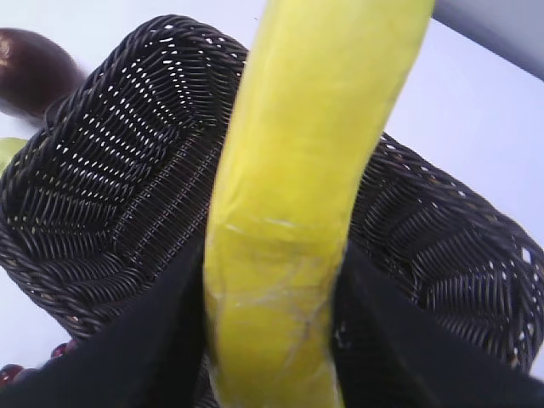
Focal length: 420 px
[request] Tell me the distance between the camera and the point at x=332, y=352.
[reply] 3.9in
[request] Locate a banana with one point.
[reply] x=306, y=170
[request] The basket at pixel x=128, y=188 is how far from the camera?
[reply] 12.8in
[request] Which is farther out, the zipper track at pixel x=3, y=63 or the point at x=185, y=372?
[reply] Not in the image
